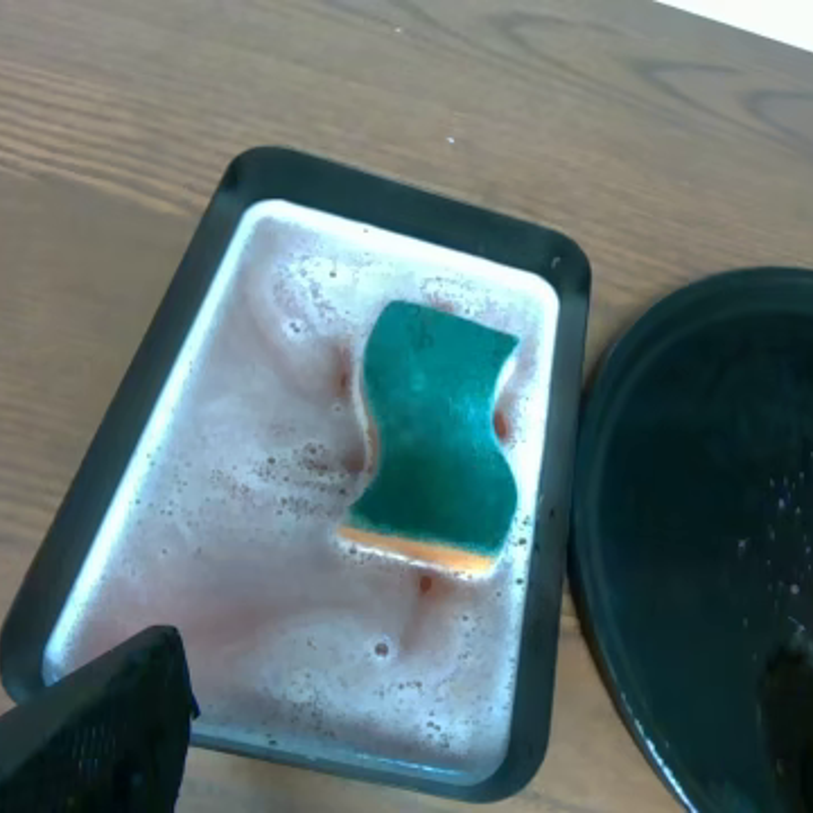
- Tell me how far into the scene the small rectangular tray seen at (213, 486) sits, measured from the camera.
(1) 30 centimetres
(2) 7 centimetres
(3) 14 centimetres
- (1) 30 centimetres
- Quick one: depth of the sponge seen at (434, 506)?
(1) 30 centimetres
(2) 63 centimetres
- (1) 30 centimetres
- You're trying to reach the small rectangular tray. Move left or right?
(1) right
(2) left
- (2) left
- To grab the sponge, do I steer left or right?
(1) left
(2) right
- (1) left
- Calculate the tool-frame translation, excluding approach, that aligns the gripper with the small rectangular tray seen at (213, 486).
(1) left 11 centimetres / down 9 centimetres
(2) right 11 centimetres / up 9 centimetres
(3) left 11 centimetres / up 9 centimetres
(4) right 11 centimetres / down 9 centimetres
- (1) left 11 centimetres / down 9 centimetres
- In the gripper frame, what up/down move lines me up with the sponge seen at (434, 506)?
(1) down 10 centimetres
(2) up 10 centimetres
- (1) down 10 centimetres
